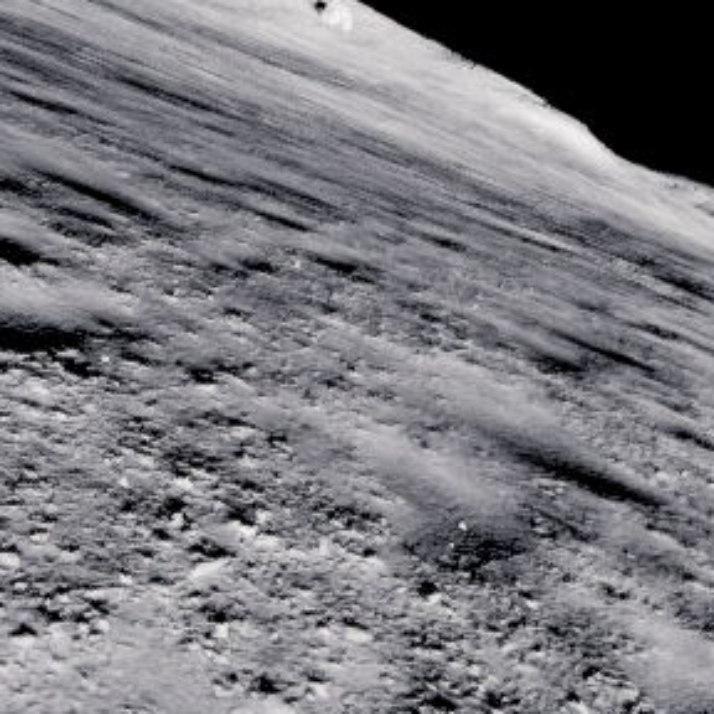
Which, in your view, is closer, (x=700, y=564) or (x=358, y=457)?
(x=358, y=457)

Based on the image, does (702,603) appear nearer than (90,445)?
No

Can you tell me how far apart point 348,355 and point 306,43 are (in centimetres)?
5873

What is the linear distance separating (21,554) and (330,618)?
3.49 ft

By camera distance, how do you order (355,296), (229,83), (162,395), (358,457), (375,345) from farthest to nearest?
(229,83)
(355,296)
(375,345)
(358,457)
(162,395)

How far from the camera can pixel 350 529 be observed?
350 cm

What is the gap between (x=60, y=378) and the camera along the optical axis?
11.3 feet

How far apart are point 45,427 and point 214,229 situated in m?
3.88

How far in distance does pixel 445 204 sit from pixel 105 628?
14138mm

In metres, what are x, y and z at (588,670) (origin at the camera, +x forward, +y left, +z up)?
(3.43, -0.84, -1.12)

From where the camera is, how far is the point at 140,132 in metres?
9.20

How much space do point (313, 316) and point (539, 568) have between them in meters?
2.44

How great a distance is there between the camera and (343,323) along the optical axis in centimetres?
593

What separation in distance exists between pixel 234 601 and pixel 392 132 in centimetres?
2887

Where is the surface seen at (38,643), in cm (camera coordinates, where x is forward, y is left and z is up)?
(223, 86, -74)

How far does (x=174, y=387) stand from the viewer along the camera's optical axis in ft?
12.6

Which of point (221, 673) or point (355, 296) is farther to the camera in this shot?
point (355, 296)

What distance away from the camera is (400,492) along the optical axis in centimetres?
399

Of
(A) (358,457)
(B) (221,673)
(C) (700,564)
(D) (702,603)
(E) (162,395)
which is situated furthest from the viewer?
(C) (700,564)

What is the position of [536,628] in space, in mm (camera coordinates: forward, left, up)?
(3520, -673, -1013)

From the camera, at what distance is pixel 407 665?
9.61 ft

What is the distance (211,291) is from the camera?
5.28m

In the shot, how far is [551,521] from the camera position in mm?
4496
